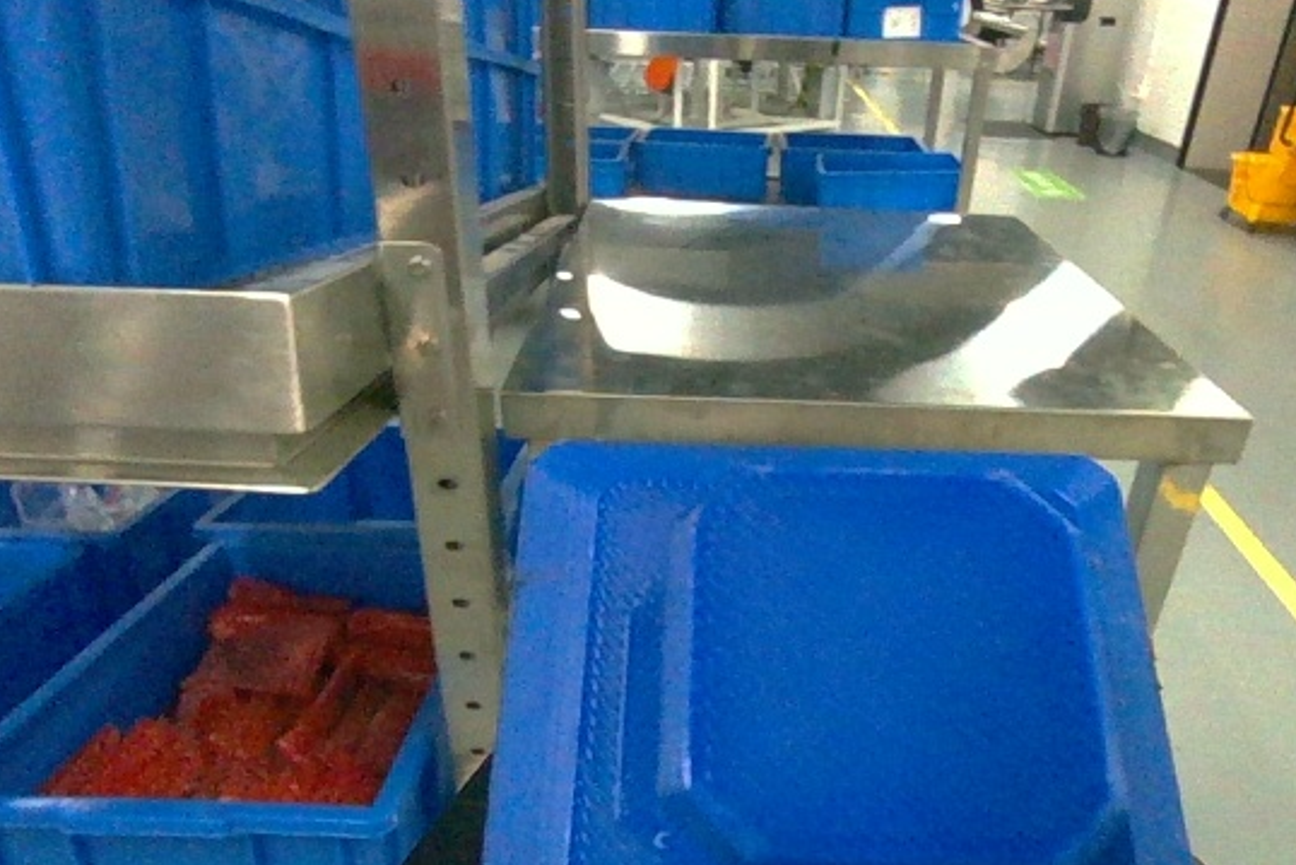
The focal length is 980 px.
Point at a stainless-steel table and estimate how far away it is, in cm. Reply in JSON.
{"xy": [878, 381], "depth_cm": 74.8}
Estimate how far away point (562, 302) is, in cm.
88.3
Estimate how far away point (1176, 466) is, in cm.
74.1
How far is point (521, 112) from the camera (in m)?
1.147
